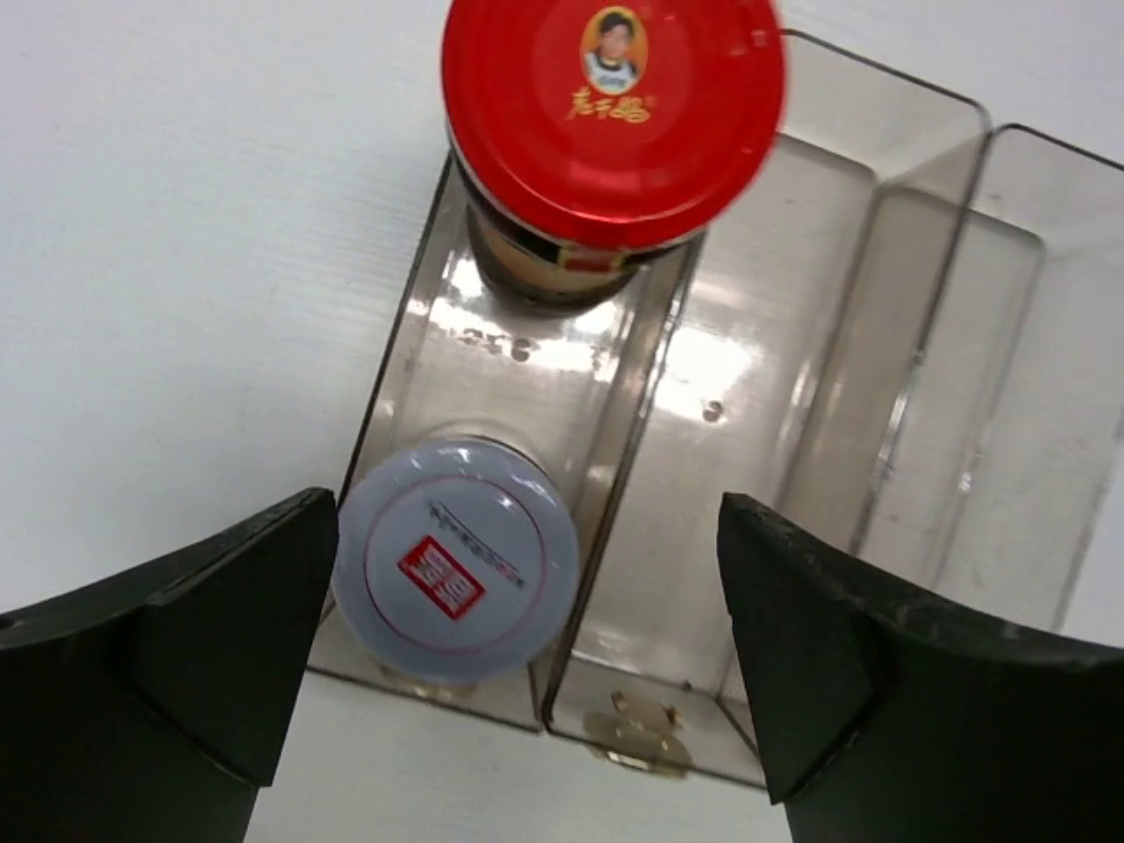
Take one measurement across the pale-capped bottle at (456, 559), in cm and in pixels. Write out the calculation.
Actual span ~ 6.1 cm
Opposite edges: (444, 680), (470, 439)
Span in pixels = sqrt((470 - 444)**2 + (680 - 439)**2) = 242 px
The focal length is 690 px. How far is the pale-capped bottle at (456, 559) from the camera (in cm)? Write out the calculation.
Depth = focal length * actual span / span in pixels = 690 * 6.1 / 242 = 17.4 cm
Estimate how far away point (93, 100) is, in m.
0.25
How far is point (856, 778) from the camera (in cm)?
8.2
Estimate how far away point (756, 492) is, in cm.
27.7
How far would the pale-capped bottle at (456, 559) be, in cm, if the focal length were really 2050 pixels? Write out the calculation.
Depth = focal length * actual span / span in pixels = 2050 * 6.1 / 242 = 51.7 cm
